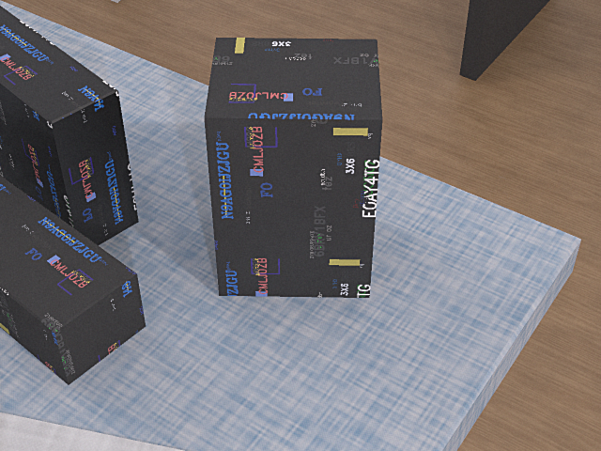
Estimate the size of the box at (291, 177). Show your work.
Real span: about 12.6 cm
Opposite edges: (291, 296), (293, 38)
Apparent span = sqrt((293 - 291)^2 + (296 - 38)^2) = 258 px
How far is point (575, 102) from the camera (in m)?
1.816
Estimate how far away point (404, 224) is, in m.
0.526
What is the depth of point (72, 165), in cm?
47.1
